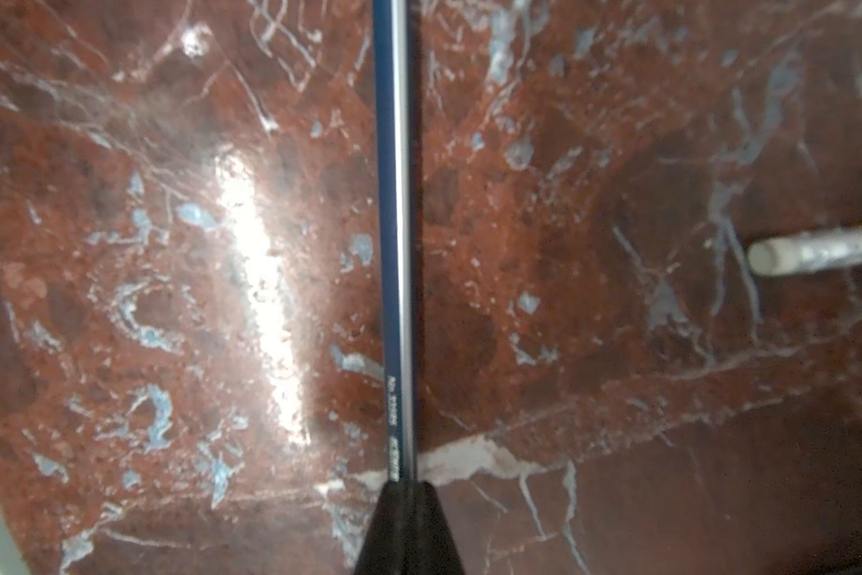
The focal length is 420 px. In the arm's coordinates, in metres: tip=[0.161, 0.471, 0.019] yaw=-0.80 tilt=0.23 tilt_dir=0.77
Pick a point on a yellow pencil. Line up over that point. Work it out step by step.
Yellow pencil: at (851, 253)
Spot straight below the gripper: (407, 470)
Offset right in the image ≈ 0.088 m
Offset up in the image ≈ 0.053 m
Image right, in the arm's axes = (cos(yaw), sin(yaw)) = (cos(-0.80), sin(-0.80)) = (0.697, -0.717)
Image up, in the arm's axes = (-sin(yaw), cos(yaw)) = (0.717, 0.697)
Move = offset right · image right + offset up · image up = 0.088 · (0.697, -0.717) + 0.053 · (0.717, 0.697) = (0.099, -0.026) m
Goal = tip + move = (0.161, 0.471) + (0.099, -0.026) = (0.260, 0.445) m
Length of the move = √(0.099² + (-0.026)²) = 0.102 m
Lined up already (within 0.02 m)? 0.102 ≥ 0.02, so no
